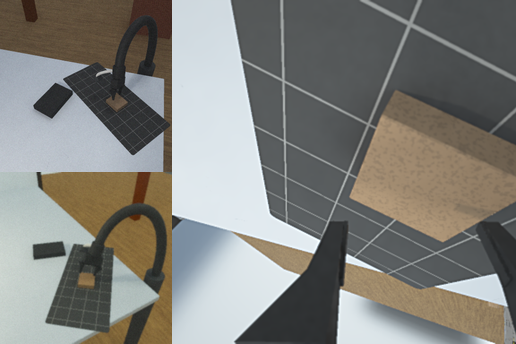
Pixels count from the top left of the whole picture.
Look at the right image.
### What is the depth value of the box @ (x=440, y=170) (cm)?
The camera is 10.1 centimetres from the box @ (x=440, y=170).

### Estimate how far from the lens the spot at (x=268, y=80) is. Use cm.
13.9 centimetres.

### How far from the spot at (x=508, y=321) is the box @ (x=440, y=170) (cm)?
About 128.7 centimetres, straight-line.

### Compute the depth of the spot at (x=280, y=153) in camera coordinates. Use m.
0.196 metres or so.

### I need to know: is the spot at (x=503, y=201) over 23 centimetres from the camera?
No

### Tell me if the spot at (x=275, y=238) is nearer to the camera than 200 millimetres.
No

